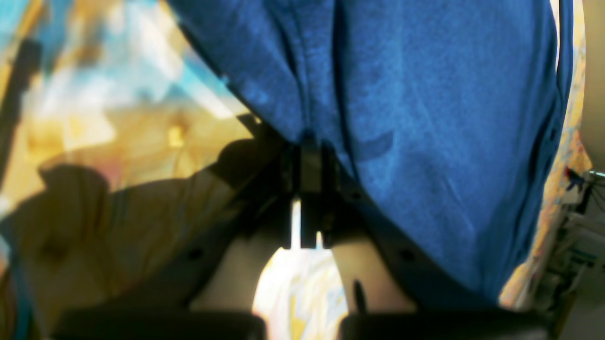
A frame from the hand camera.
Quick one: depth of the point at 374,225? Tell me briefly.
=> The camera is 2.9 in from the point at 374,225.
Quick one: depth of the point at 11,154? Tell me briefly.
=> The camera is 2.7 in from the point at 11,154.
Quick one: depth of the point at 13,87? Tell me briefly.
=> The camera is 2.6 in from the point at 13,87.
Quick one: depth of the point at 109,43? Tell me briefly.
=> The camera is 2.9 in from the point at 109,43.
